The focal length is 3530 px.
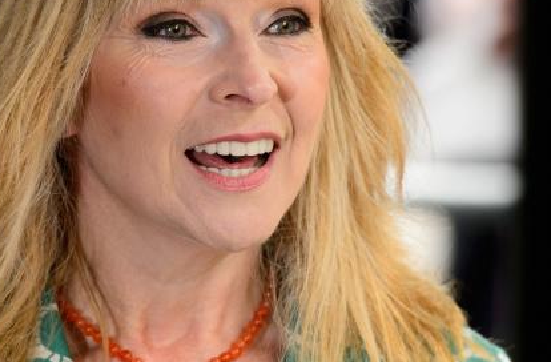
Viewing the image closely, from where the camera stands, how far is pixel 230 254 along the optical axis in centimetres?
335

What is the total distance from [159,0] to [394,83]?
0.44m

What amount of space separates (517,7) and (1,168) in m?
3.25

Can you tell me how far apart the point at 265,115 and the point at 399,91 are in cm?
41

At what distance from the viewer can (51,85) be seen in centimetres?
317

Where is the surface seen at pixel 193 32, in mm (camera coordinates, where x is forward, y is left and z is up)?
(3124, 73, 131)

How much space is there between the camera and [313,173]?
11.3 ft

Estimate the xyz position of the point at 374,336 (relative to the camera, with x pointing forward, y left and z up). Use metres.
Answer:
(3.42, -0.10, -0.15)

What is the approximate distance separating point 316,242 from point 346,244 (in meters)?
0.04

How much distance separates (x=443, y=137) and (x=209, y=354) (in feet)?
11.0

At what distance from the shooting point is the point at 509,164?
646cm

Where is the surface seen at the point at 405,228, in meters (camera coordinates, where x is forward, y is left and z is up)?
(3.58, -0.13, -0.05)

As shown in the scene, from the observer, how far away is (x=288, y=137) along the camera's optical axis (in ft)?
10.4

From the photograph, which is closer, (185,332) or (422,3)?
(185,332)

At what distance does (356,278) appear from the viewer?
345 centimetres

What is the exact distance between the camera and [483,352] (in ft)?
11.5

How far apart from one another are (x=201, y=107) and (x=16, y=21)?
8.1 inches

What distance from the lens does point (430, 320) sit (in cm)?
351

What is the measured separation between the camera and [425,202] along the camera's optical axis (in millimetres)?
6668

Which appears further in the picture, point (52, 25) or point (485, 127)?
point (485, 127)

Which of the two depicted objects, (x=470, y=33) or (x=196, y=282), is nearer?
(x=196, y=282)
